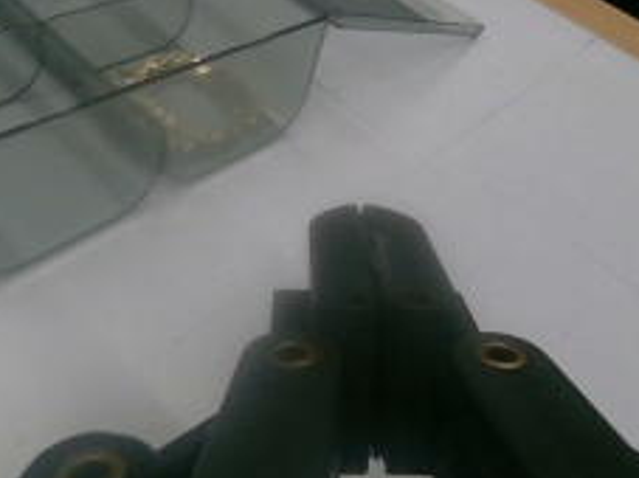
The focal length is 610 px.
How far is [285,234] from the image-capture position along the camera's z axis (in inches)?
7.25

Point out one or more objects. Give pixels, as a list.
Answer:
- box wall (173, 77)

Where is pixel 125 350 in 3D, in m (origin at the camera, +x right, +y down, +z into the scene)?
(-0.048, 0.027, 0.149)

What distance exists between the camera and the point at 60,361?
143 millimetres

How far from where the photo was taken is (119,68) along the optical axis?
20.9 cm

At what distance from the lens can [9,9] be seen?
0.730ft

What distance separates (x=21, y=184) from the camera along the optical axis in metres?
0.144

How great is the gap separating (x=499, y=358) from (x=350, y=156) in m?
0.148

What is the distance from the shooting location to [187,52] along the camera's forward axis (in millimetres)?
227

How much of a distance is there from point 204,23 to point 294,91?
0.055 m

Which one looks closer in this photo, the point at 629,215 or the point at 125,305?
the point at 125,305

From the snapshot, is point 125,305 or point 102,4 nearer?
point 125,305

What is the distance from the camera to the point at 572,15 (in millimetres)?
371

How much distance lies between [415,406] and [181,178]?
12.5 cm

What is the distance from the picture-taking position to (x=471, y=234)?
0.660ft

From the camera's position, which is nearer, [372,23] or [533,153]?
[533,153]

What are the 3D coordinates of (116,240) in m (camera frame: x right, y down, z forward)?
(-0.056, 0.000, 0.169)

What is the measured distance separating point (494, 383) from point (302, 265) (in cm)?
11.3
